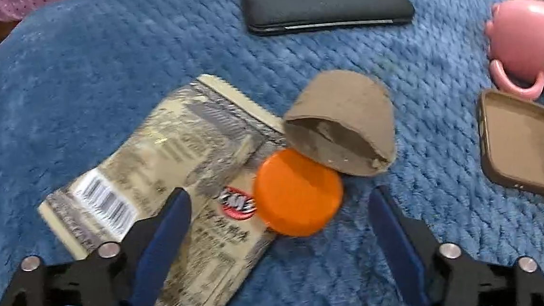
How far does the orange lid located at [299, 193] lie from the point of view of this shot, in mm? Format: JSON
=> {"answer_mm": 121}
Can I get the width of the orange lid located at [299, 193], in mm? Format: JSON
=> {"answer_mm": 37}
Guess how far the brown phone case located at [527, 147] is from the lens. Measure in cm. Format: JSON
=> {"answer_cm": 14.4}
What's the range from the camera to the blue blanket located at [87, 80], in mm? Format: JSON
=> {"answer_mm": 194}
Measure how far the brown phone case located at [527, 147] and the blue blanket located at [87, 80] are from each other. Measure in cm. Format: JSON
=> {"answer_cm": 32.2}
